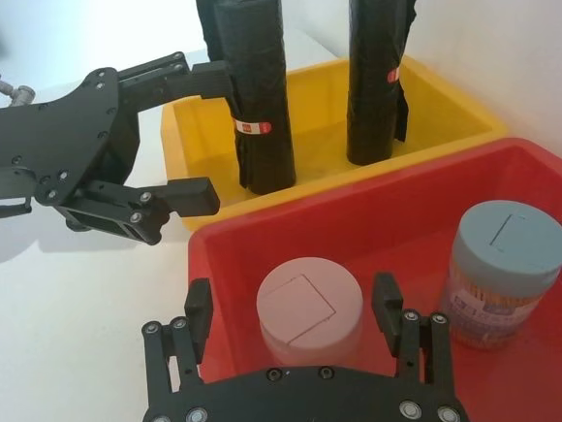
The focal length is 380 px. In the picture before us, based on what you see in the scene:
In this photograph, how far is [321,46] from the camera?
57.6 centimetres

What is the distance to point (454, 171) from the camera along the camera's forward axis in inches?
10.03

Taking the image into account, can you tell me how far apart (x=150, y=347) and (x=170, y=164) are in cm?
17.4

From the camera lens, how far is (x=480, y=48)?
32.2cm

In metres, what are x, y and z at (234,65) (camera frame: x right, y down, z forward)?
(-0.031, -0.096, 0.252)

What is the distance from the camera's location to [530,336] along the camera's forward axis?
228 millimetres

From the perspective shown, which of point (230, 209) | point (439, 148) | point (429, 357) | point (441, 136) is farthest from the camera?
point (441, 136)

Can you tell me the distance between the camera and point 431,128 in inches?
13.28

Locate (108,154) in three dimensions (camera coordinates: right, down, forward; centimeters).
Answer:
(-8.0, -2.6, 17.4)

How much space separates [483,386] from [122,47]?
0.884 meters

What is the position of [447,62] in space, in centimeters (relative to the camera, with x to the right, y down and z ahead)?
(15.8, -14.1, 36.2)

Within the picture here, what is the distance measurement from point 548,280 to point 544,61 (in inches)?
7.16

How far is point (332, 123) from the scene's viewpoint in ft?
1.353

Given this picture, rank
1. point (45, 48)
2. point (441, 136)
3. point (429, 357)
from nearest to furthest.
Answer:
point (429, 357) < point (441, 136) < point (45, 48)

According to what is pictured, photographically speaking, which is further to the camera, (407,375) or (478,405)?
(478,405)

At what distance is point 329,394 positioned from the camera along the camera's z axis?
0.110 metres

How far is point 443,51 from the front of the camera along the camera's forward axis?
362 mm

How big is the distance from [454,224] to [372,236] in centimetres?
7.1

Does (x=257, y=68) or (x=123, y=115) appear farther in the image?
(x=257, y=68)

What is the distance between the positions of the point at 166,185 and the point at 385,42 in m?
0.202

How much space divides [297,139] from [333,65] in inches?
3.18

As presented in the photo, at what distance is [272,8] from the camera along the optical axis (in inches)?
9.20

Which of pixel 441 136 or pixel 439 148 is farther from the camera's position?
pixel 441 136
